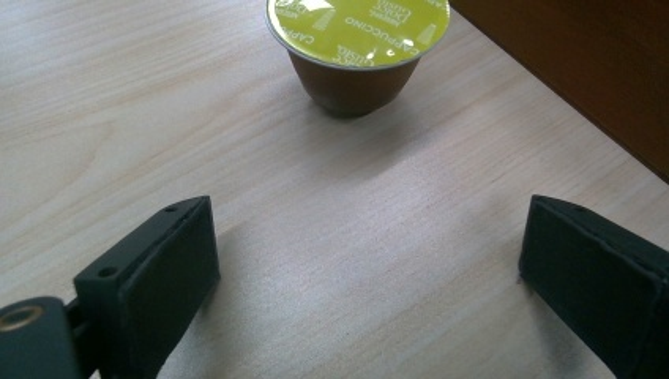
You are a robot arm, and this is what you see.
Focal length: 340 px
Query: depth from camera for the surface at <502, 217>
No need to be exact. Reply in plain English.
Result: By my estimate, the surface at <502, 217> is 11 cm from the camera.
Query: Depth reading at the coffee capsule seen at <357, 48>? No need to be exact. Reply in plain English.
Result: The distance between the camera and the coffee capsule seen at <357, 48> comes out to 10 cm.
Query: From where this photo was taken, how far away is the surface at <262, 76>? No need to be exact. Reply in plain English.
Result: The estimated depth of the surface at <262, 76> from the camera is 14 cm.
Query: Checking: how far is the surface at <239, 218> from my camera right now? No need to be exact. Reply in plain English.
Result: The image puts the surface at <239, 218> at a depth of 11 cm.
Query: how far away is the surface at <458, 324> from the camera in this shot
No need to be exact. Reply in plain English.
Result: In camera coordinates, the surface at <458, 324> has a depth of 10 cm.
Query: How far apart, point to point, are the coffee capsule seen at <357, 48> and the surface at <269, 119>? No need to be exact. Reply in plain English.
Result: A string stretched from the coffee capsule seen at <357, 48> to the surface at <269, 119> would measure 5 cm.
